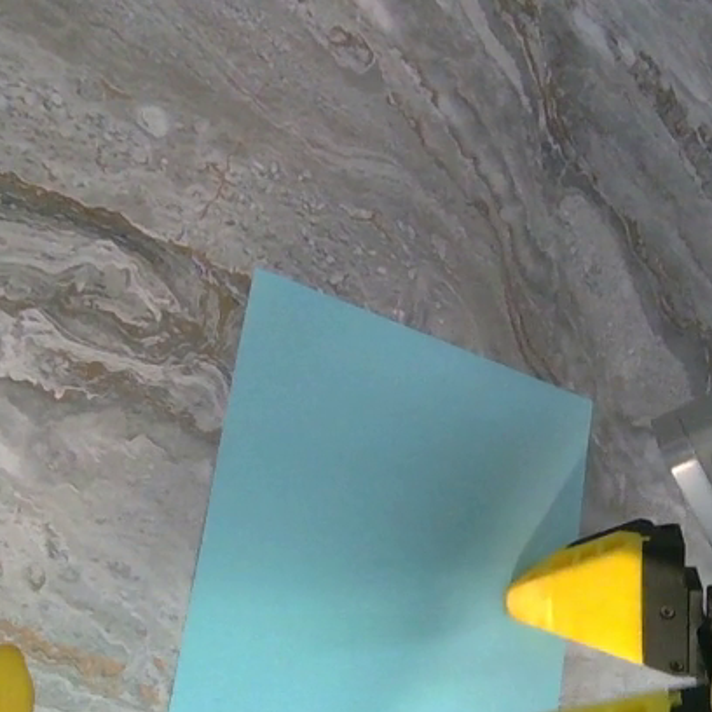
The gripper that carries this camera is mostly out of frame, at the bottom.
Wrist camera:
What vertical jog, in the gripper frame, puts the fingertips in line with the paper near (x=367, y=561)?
Down: 3.6 in.

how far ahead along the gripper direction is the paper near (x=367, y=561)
5.8 in.

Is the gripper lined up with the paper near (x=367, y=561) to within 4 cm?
No.

